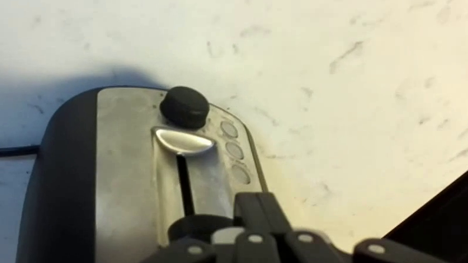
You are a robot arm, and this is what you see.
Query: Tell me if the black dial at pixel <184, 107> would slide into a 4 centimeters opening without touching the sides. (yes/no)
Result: Yes
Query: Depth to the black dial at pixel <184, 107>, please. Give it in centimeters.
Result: It's 25.1 centimeters away.
